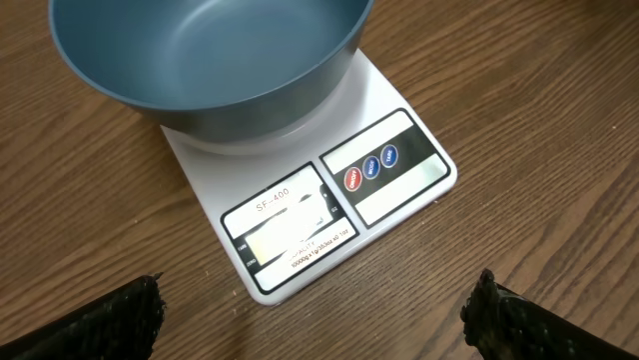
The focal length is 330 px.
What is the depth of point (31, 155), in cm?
24.8
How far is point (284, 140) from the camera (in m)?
0.209
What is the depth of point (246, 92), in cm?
21.4
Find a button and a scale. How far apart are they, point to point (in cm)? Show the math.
Button: pixel (389, 151), depth ≈ 21.2 cm
Scale: pixel (305, 190), depth ≈ 20.4 cm
Offset in the image plane ≈ 6.0 cm
Depth offset = 21.2 - 20.4 = 0.8 cm
Straight-line distance = √(offset in the image plane² + depth offset²) = √(6.0² + 0.8²) = 6.1 cm
